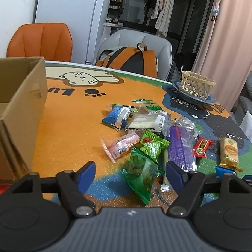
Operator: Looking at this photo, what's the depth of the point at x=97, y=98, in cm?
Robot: ~35.8 centimeters
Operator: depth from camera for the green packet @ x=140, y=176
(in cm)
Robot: ~16.9 centimeters
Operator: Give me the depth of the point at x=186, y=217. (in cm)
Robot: ~5.6 centimeters
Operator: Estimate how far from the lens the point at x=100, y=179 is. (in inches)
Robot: ~7.5 inches
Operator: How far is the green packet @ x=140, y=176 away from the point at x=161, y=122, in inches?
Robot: ~4.0 inches
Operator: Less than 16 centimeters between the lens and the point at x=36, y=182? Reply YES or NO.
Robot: YES
